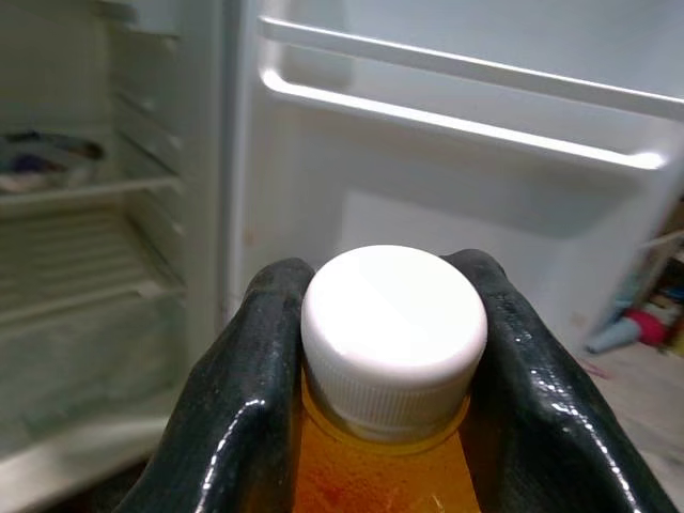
### How far should the jaws open to grab the white cap @ column 395, row 321? [centimeters] A rough figure will do.
Roughly 3 cm

### What's the depth of the white cap @ column 395, row 321 in this frame? [centimeters] A rough figure will do.
Roughly 6 cm

